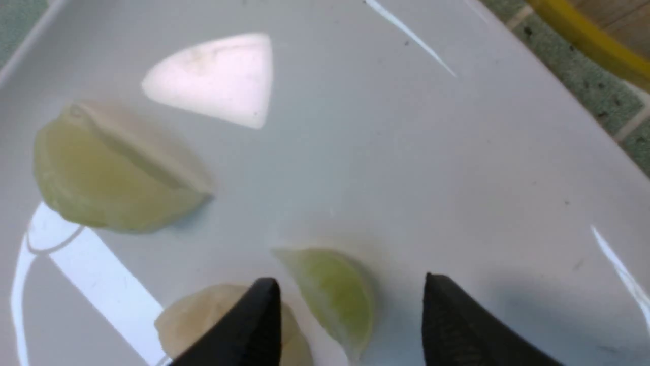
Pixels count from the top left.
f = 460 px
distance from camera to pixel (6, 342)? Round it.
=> 0.17 m
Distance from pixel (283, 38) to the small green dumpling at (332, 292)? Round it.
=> 0.08 m
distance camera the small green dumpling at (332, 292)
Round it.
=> 0.15 m
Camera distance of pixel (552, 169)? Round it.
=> 0.13 m
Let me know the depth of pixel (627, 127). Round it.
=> 0.14 m
